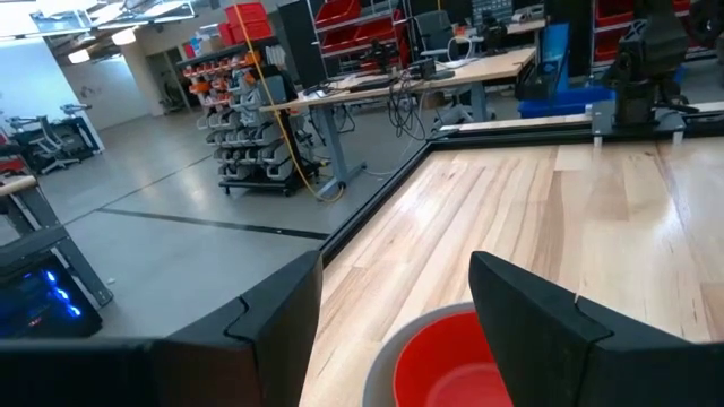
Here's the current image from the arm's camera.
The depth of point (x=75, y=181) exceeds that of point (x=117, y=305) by 2.69 m.
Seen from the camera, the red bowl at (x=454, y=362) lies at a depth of 0.28 m.
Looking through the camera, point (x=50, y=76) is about 4.95 m away.
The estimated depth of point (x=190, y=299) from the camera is 2.09 m.
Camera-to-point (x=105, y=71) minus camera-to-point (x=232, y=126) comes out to 1.98 m.
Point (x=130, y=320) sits 2.03 m from the camera.
